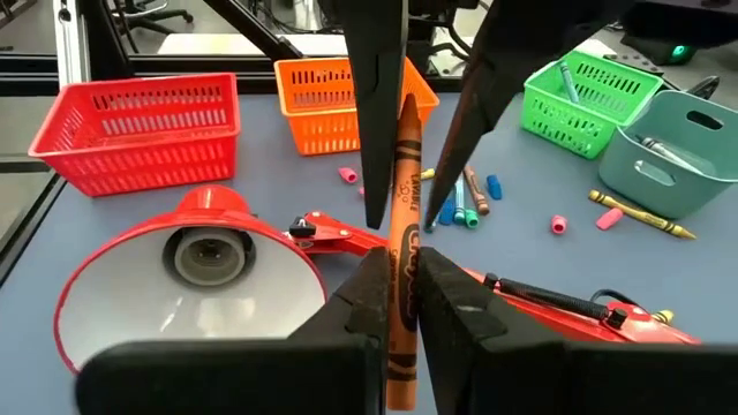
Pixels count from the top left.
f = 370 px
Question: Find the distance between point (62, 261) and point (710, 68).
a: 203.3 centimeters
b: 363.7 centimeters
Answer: b: 363.7 centimeters

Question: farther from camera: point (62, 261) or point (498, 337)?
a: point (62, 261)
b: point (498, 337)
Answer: a: point (62, 261)

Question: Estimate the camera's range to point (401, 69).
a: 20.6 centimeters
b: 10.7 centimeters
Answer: b: 10.7 centimeters

